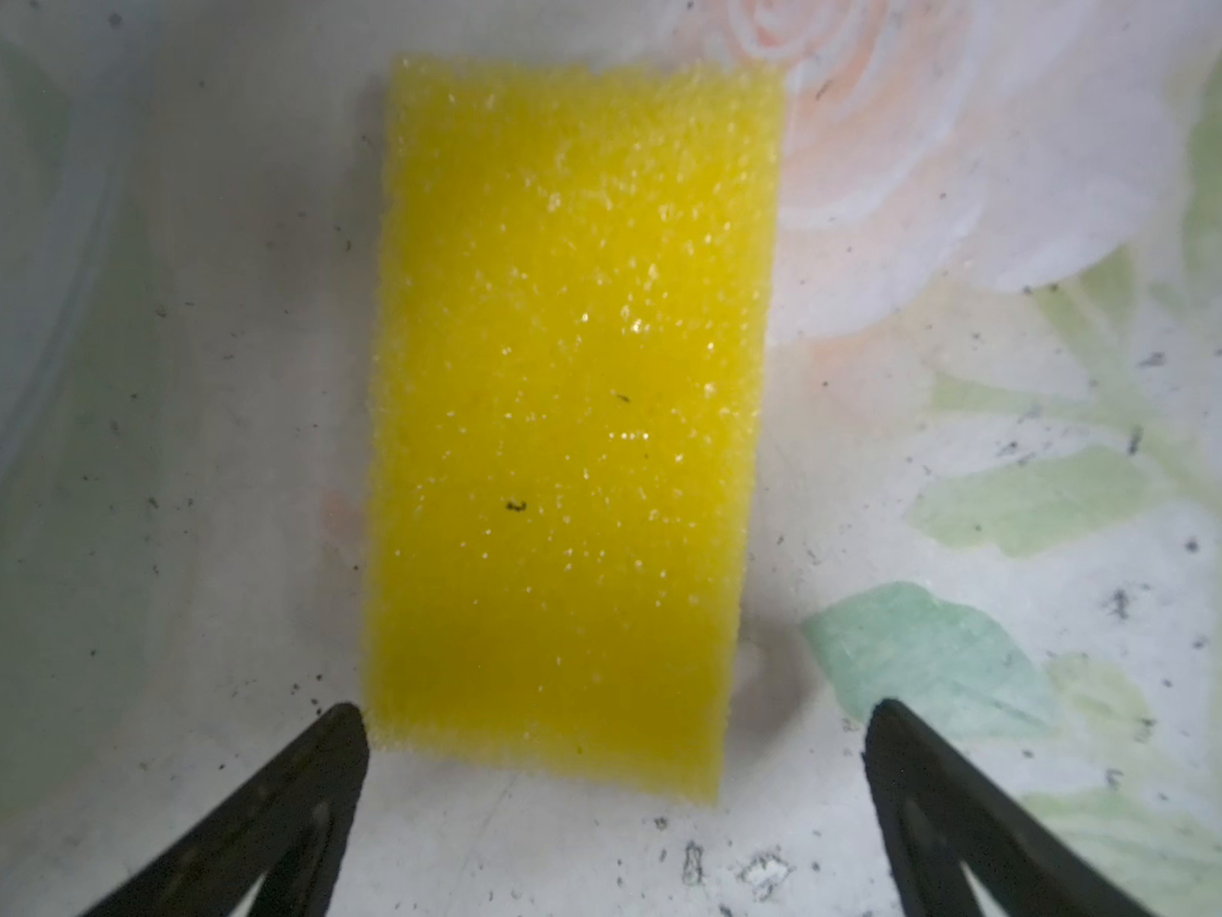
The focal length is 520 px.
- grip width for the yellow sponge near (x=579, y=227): 0.083 m
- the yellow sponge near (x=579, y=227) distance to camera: 0.107 m
